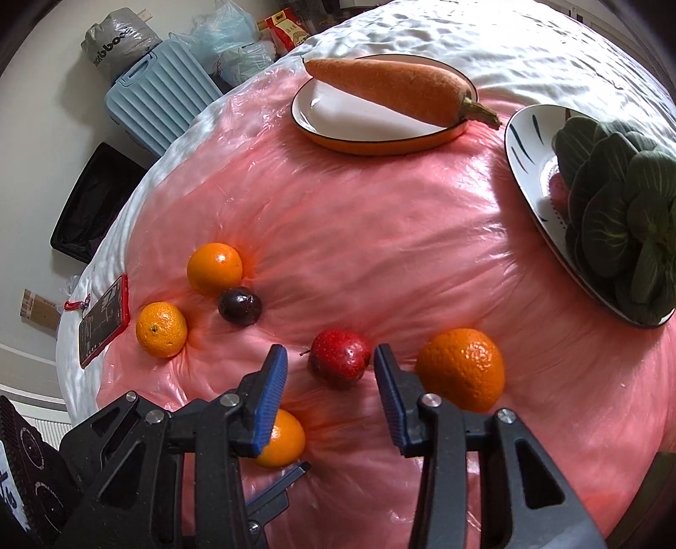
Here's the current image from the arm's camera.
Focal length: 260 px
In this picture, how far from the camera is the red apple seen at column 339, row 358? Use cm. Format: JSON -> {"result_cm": 11.4}
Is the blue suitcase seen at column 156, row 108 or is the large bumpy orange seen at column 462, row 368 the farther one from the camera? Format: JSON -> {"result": "blue suitcase"}
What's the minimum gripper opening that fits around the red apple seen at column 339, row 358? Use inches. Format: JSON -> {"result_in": 1.1}
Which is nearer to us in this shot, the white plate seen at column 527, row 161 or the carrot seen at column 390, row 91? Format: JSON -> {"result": "white plate"}
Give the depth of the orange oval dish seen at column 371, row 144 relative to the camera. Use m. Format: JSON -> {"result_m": 0.159}
